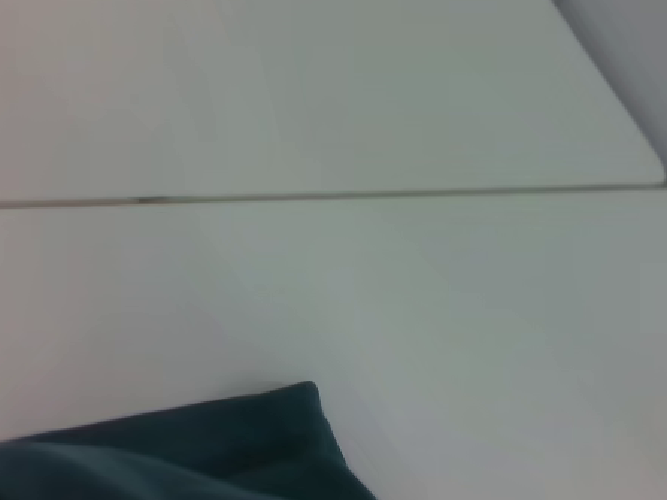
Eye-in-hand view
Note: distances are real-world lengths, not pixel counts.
How far from point [497, 199] is point [345, 144]?
Answer:
11.1 centimeters.
Estimate depth: point [345, 144].
Answer:
48.6 centimeters.
Taking 20 centimeters as the threshold, is point [75, 85] beyond it from the camera?
Answer:
Yes.
How far is point [63, 290] from where the picture was taken?
Answer:
33.6 centimeters.
Point [497, 199]: more than 30 centimeters from the lens or not?
Answer:
Yes.
What's the straight distance from point [161, 112] over to point [343, 75]?
Answer:
14.1 centimeters.
